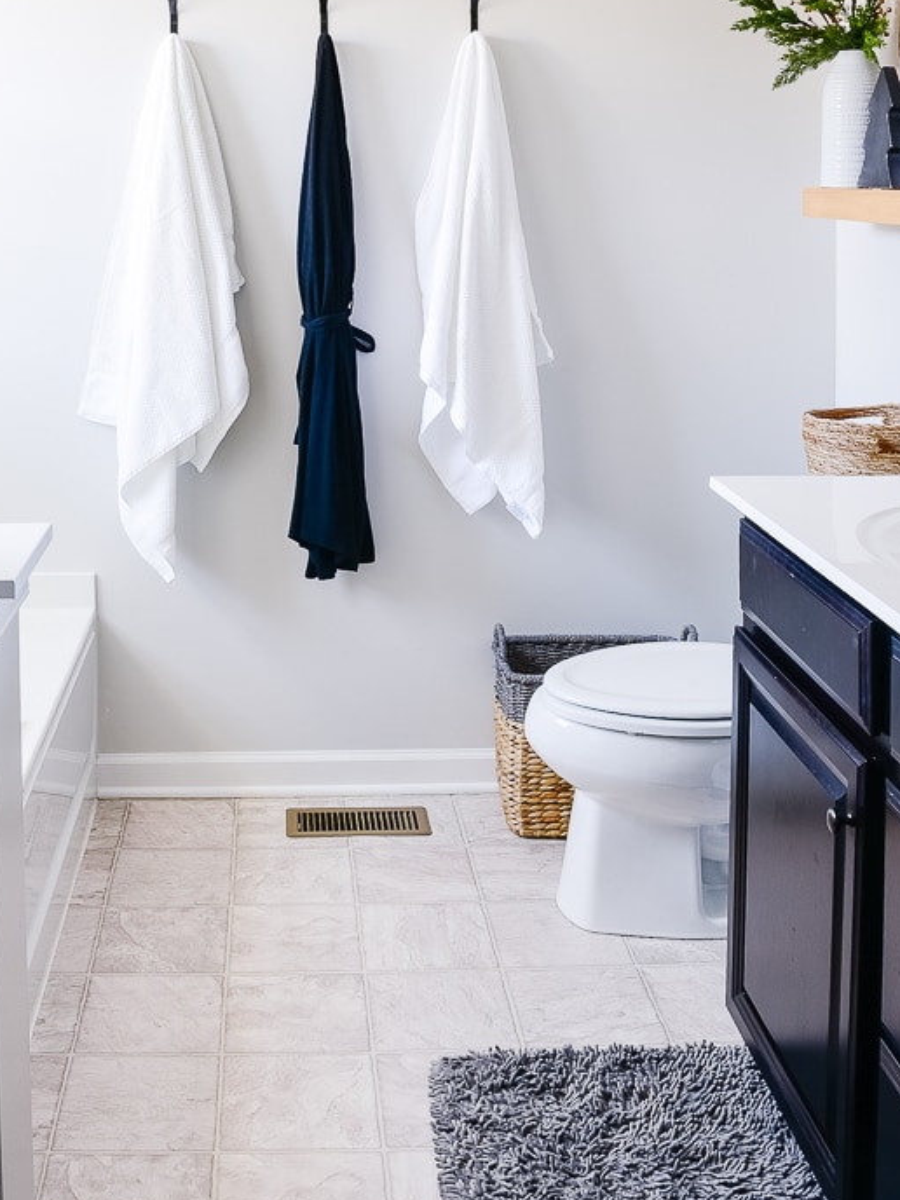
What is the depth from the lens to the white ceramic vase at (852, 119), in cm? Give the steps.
Edges: (856, 50), (831, 189)
Actual size across the line of sight ≈ 25.2 cm
Size in pixels = sqrt((856 - 831)^2 + (189 - 50)^2) = 141 px
Focal length ≈ 1660 px
Distance = focal length * actual size / size in pixels = 1660 * 25.2 / 141 = 296.7 cm
